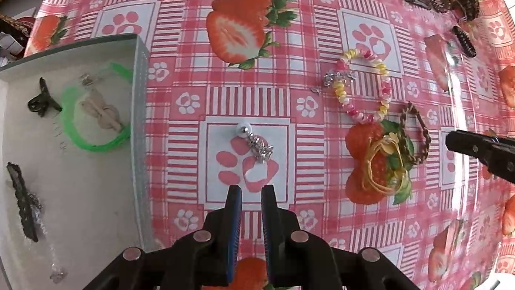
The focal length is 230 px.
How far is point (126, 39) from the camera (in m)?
0.150
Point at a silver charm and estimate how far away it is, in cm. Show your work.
Location: (262, 150)
Edges: (237, 126), (270, 158)
Size in the image = √((270 - 237)² + (158 - 126)²) = 46 px
Physical size ≈ 3.6 cm
Depth = focal length × physical size / size in the image = 230 × 3.6 / 46 = 18.0 cm
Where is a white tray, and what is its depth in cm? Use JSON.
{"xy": [93, 197], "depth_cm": 15.7}
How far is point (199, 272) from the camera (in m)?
0.064
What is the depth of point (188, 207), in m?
0.172
